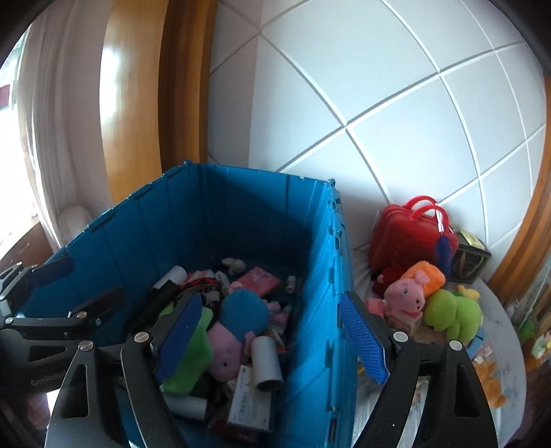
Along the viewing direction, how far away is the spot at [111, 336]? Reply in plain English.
Somewhere near 11.5 inches.
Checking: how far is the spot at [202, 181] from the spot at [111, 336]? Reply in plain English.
The distance is about 18.5 inches.
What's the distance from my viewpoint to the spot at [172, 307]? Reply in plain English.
I'd estimate 15.3 inches.
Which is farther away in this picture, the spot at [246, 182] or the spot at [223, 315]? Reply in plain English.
The spot at [246, 182] is deeper.
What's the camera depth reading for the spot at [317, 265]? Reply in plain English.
14.1 inches from the camera.
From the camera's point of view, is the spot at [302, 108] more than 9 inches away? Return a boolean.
True
